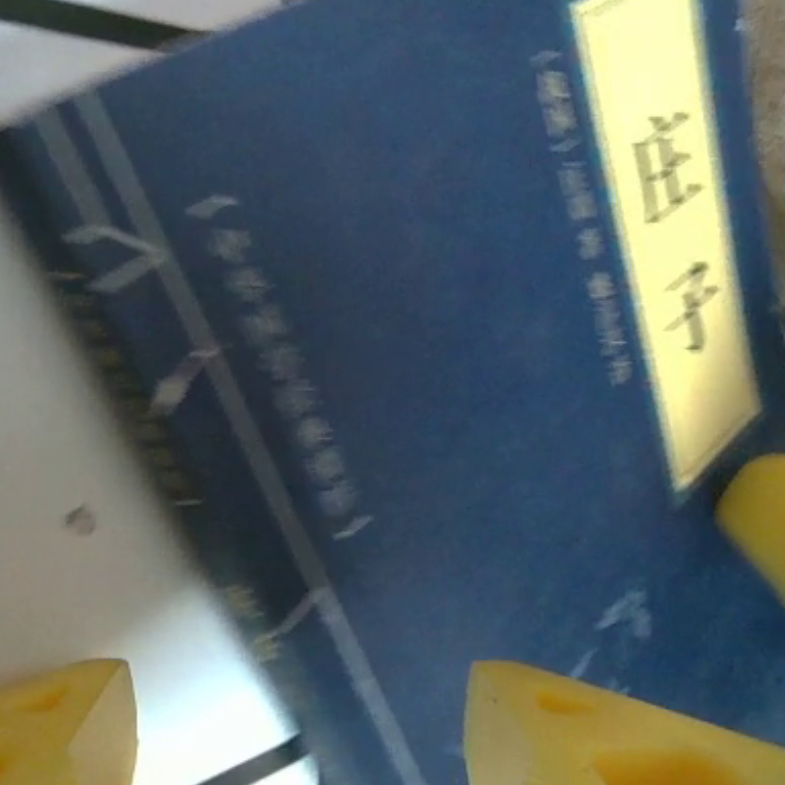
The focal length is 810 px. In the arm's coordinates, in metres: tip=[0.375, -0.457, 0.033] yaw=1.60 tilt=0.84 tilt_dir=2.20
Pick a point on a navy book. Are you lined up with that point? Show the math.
Navy book: pixel (456, 379)
Going straight down, the gripper lands at: (198, 654)
Error right in the picture ≈ 0.033 m
Error up in the picture ≈ 0.037 m
Picture right, in the arm's axes = (cos(yaw), sin(yaw)) = (cos(1.60), sin(1.60)) = (-0.029, 1.000)
Picture up, in the arm's axes = (-sin(yaw), cos(yaw)) = (-1.000, -0.029)
Move = error right · picture right + error up · picture up = 0.033 · (-0.029, 1.000) + 0.037 · (-1.000, -0.029) = (-0.038, 0.032) m
New position = tip + move = (0.375, -0.457) + (-0.038, 0.032) = (0.337, -0.425) m
Distance to move = √((-0.038)² + 0.032²) = 0.050 m
Lined up (within 0.02 m)? 0.050 ≥ 0.02, so no
